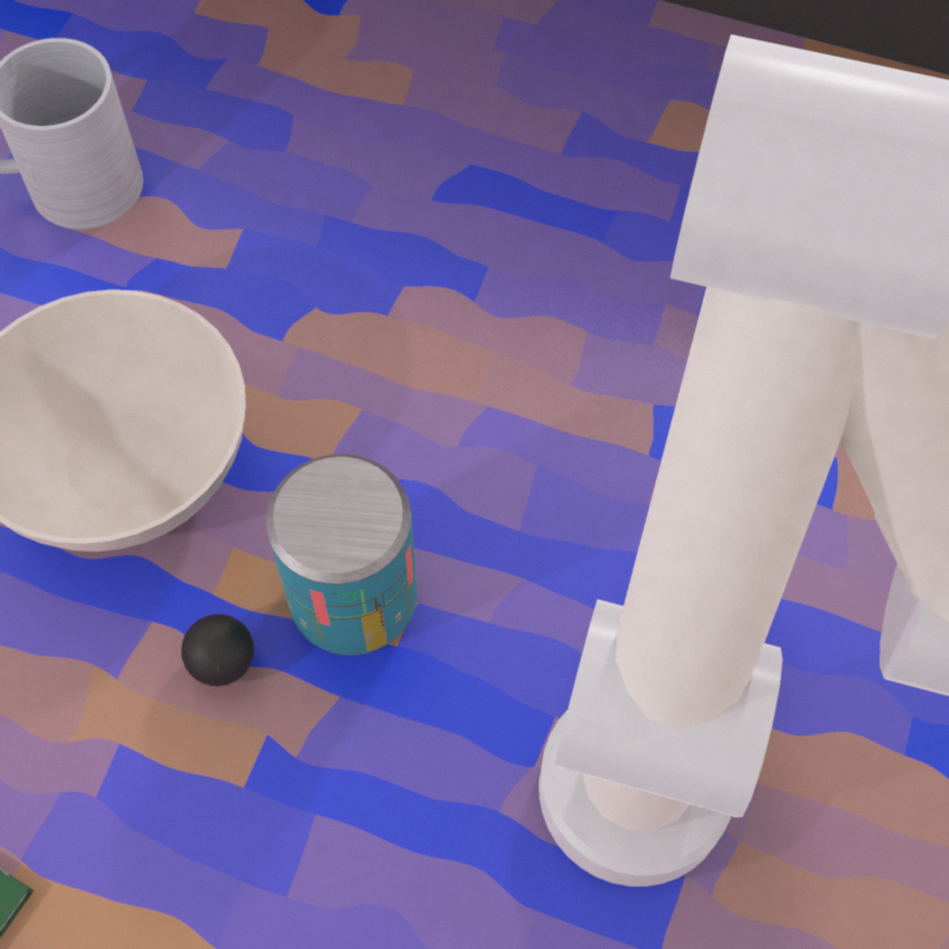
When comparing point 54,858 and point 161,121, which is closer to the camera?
point 54,858

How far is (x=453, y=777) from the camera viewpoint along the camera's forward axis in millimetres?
751

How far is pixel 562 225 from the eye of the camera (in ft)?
3.041

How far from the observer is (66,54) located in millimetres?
881

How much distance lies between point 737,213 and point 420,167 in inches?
22.47

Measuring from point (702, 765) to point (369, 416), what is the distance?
35.5cm

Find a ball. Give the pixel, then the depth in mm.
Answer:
(217, 650), 744 mm

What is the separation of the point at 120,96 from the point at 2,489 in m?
0.331

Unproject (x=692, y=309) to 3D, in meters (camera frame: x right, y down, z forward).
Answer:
(0.141, -0.107, 0.895)

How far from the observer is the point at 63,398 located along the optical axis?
0.845 m

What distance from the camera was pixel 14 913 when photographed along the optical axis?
715 millimetres

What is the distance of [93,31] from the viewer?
39.65 inches

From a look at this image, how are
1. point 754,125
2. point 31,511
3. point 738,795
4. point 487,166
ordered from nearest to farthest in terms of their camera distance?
point 754,125 → point 738,795 → point 31,511 → point 487,166

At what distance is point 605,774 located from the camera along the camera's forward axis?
603 mm

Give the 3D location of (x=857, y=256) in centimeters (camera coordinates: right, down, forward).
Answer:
(11.2, -6.4, 40.5)

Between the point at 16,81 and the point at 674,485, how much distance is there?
581mm

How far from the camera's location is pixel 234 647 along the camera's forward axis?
0.748 m

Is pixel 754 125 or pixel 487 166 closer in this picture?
pixel 754 125
